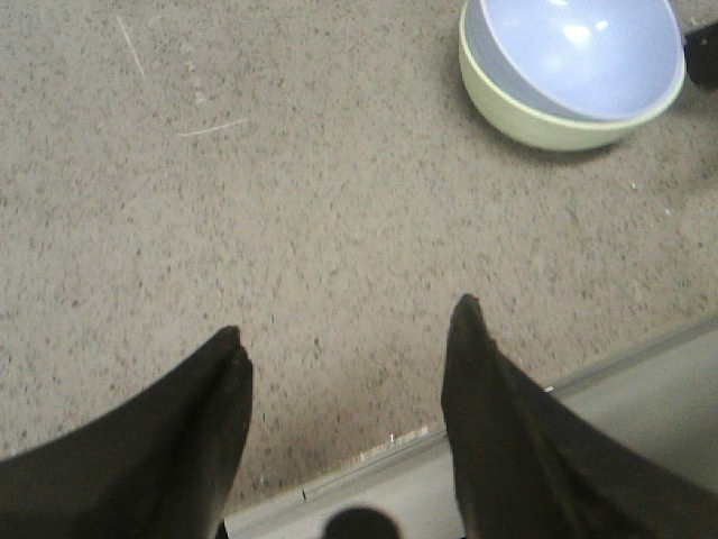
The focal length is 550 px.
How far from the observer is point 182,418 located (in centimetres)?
8.0

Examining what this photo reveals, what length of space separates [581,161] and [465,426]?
0.938 feet

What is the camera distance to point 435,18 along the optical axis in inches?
15.66

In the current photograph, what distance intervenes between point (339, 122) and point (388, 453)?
19.9cm

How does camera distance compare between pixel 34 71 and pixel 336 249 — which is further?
pixel 34 71

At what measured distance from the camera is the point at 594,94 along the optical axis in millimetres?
363

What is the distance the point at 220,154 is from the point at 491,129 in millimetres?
173

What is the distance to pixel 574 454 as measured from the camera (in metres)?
0.073

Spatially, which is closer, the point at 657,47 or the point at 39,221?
the point at 39,221

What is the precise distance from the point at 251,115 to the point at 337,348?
0.159 m

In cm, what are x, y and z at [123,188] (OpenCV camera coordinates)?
(-13.6, -3.2, 31.9)

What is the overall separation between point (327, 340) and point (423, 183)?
0.374 ft

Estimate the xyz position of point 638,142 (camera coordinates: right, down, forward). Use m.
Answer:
(0.181, -0.067, 0.361)

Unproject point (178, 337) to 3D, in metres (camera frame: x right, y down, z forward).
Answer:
(-0.093, 0.048, 0.283)

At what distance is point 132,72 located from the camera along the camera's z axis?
1.169 ft

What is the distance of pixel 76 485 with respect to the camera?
0.207 ft

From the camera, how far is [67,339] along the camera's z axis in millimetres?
278

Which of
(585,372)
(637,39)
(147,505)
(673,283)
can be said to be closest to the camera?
(147,505)

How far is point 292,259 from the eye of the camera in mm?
306

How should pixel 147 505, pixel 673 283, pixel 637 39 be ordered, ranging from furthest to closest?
1. pixel 637 39
2. pixel 673 283
3. pixel 147 505

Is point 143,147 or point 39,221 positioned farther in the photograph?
point 143,147

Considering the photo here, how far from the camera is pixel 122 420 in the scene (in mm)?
78

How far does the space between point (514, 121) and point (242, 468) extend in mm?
233
